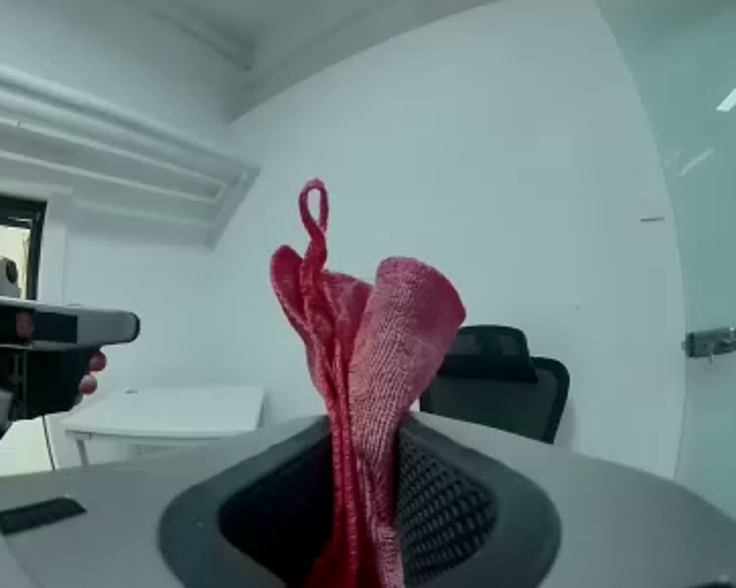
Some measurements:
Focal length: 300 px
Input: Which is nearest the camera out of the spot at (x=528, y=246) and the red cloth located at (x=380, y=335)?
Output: the red cloth located at (x=380, y=335)
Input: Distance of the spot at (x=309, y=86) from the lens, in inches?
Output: roughly 60.8 in
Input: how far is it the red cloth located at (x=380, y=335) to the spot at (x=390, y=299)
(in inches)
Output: roughly 0.5 in
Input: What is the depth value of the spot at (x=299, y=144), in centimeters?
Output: roughly 157.5 cm
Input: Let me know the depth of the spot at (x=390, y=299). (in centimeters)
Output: roughly 10.6 cm
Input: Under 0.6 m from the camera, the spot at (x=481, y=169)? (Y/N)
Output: N
